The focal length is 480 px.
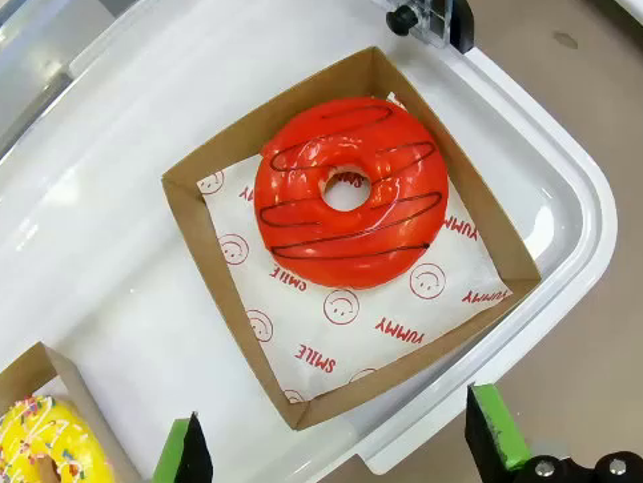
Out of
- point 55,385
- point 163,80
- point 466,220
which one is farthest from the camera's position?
point 163,80

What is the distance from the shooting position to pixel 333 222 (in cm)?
21.1

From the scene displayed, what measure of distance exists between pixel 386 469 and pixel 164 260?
0.16 m

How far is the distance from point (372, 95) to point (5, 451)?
11.49 inches

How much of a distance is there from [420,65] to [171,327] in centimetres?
19.4

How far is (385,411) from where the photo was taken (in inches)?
8.43

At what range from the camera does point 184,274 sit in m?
0.25

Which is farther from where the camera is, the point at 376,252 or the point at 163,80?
the point at 163,80

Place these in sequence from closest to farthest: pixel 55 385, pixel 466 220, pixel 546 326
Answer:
1. pixel 546 326
2. pixel 466 220
3. pixel 55 385

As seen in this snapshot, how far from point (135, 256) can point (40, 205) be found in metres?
0.09

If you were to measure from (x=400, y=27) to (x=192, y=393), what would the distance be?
214 mm

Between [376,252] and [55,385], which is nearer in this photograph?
[376,252]

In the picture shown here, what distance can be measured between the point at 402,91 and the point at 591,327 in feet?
0.51

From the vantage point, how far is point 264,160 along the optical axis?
0.22 metres

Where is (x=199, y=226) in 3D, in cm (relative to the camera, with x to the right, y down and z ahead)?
(-6.1, -0.8, 23.6)

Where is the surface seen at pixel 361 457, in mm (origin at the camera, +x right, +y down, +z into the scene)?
(19, 100, 207)

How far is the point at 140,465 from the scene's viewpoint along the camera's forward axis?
0.24m

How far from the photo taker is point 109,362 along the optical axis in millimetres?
251

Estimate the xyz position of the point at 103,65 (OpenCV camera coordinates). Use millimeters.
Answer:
(-145, -118, 284)

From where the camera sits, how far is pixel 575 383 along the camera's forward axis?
0.22 m

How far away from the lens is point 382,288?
23.1 cm

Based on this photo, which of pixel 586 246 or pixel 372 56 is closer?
pixel 586 246

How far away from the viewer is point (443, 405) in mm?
204
